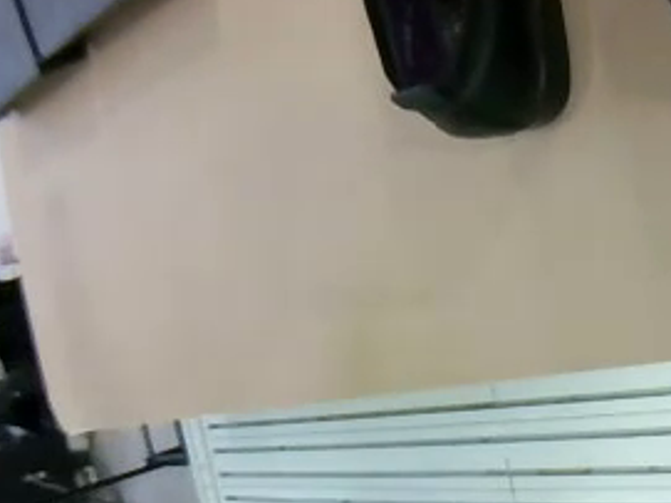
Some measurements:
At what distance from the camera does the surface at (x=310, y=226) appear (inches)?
26.6
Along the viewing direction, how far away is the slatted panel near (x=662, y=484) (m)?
0.627
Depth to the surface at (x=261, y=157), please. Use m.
0.710
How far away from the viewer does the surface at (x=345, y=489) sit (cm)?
90.9
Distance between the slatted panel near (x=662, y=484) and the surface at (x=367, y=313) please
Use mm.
256
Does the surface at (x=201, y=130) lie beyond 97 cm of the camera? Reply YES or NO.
NO
